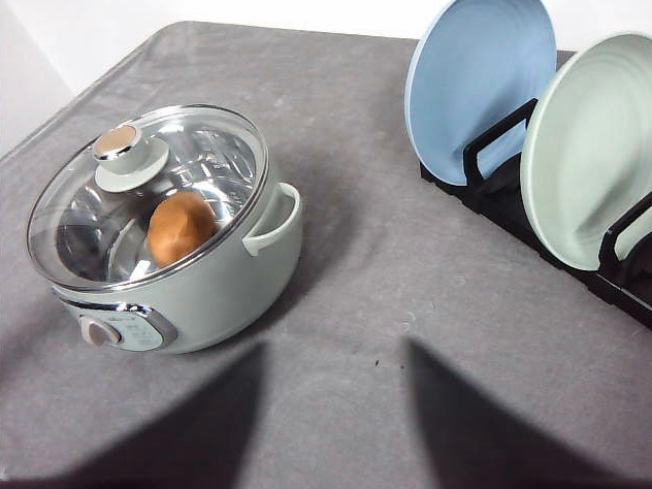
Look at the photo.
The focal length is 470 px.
pixel (438, 78) z distance from camera - 46.7 cm
pixel (57, 156) depth (from camera) - 79.0 cm
pixel (145, 391) vs pixel (151, 96) nearer - Pixel (145, 391)
